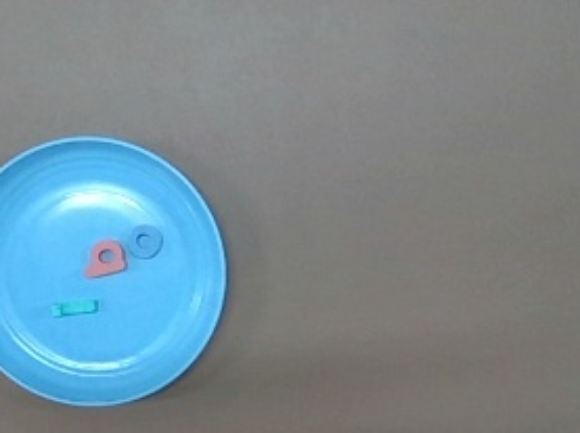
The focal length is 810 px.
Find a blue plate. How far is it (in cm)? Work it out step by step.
Location: (76, 208)
Edges: (90, 139), (90, 404)
Apparent span = 404 - 139 = 265 px
Real span ≈ 19.6 cm
Distance = focal length * real span / apparent span = 810 * 19.6 / 265 = 59.9 cm
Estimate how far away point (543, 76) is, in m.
0.59
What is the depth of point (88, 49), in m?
0.59
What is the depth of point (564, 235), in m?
0.61
